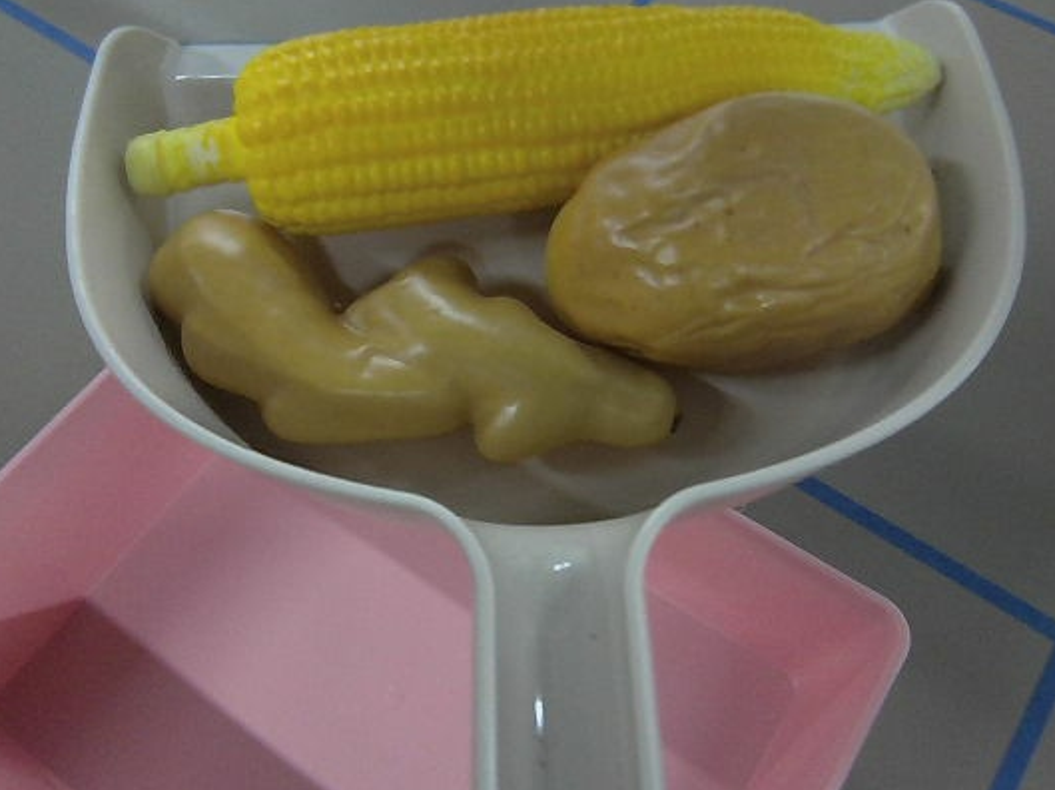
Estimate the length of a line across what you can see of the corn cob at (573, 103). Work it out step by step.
Actual size ≈ 18.7 cm
Edge pixels: (127, 155), (935, 62)
Size in the image = √((935 − 127)² + (155 − 62)²) = 813 px
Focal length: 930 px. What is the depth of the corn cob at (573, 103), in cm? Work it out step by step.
Distance = focal length × actual size / size in the image = 930 × 18.7 / 813 = 21.4 cm
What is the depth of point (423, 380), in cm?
19.9
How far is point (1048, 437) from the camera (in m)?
0.478
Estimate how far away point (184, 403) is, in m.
0.194
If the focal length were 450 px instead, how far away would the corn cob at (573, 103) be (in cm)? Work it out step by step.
Distance = focal length × actual size / size in the image = 450 × 18.7 / 813 = 10.4 cm
